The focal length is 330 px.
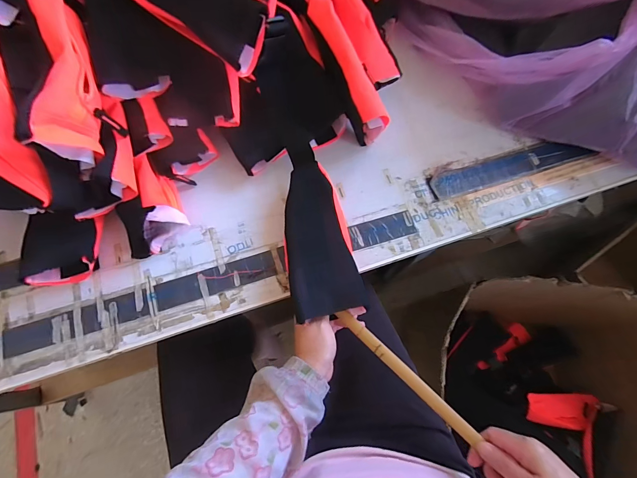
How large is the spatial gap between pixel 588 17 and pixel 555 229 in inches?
32.58

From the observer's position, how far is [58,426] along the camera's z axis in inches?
40.85

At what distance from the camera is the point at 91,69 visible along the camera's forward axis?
404 mm

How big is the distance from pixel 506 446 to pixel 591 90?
0.49m

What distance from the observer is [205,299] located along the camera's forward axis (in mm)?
464

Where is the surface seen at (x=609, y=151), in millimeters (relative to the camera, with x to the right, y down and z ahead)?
(457, -138, 518)

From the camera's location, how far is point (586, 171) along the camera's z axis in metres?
0.55

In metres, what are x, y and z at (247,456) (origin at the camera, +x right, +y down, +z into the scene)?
(-0.071, 0.217, 0.329)

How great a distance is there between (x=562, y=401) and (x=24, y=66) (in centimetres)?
137.8

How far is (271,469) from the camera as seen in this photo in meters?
0.34

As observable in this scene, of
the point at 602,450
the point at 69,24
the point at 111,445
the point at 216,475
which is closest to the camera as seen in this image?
the point at 216,475

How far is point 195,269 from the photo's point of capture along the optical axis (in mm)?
478

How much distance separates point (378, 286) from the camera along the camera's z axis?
961 mm

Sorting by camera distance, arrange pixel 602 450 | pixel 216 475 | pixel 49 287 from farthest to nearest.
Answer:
1. pixel 602 450
2. pixel 49 287
3. pixel 216 475

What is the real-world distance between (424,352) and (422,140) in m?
0.80

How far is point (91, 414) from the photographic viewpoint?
3.451 ft

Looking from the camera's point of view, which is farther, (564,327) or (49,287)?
(564,327)

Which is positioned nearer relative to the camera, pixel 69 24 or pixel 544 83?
pixel 69 24

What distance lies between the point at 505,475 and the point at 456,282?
3.159 ft

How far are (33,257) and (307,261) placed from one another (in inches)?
14.16

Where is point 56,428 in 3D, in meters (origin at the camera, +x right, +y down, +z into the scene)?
(-0.825, 0.596, 1.039)

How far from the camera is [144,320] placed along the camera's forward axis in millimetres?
452

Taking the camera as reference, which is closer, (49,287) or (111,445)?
(49,287)
